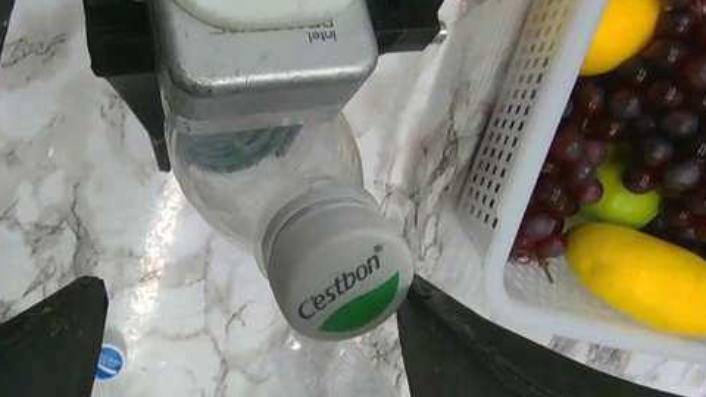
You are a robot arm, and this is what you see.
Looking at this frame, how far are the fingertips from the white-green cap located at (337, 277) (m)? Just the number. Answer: 0.033
